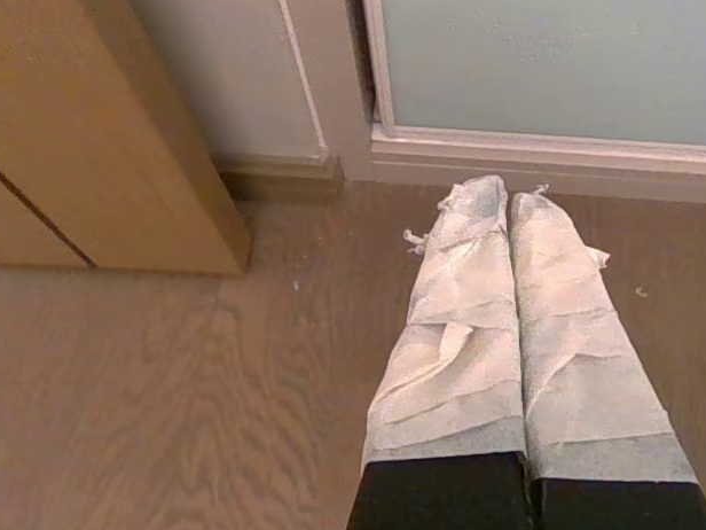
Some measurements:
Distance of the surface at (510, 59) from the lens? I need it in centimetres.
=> 62.5
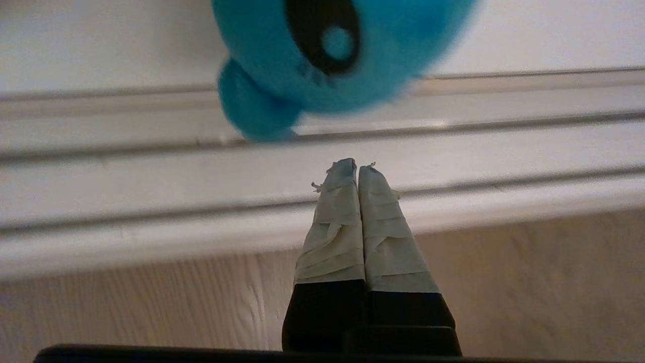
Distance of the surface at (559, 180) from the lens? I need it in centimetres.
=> 24.9
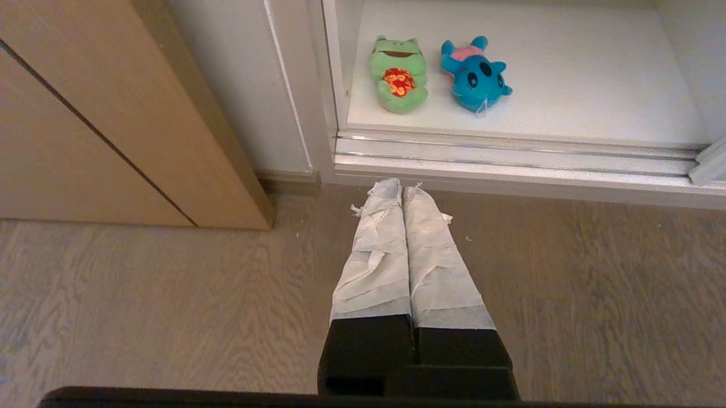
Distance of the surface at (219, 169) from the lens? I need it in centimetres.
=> 53.4
